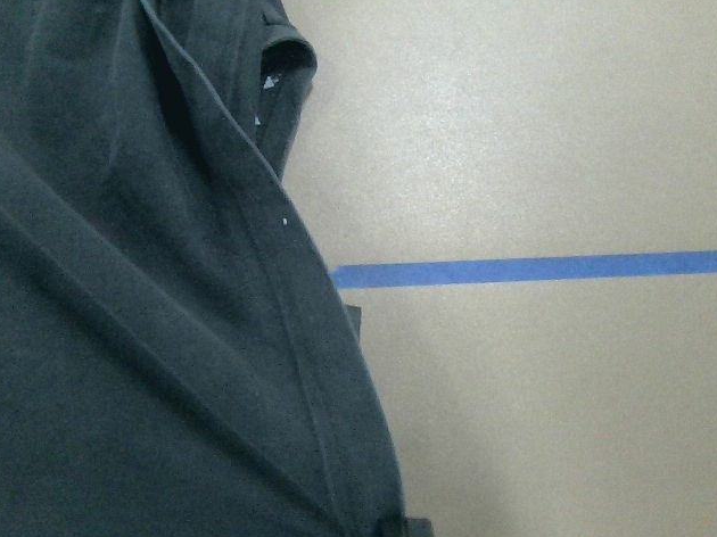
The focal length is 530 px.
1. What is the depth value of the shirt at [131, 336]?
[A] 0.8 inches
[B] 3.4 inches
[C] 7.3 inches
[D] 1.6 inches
C
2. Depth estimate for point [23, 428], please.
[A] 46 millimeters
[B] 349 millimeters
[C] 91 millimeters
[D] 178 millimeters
D
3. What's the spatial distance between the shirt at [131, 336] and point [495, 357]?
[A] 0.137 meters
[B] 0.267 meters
A
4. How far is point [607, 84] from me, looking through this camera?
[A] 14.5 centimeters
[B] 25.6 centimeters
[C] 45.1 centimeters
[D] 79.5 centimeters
B
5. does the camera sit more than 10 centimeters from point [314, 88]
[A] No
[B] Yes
B
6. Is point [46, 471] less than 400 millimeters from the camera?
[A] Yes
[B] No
A
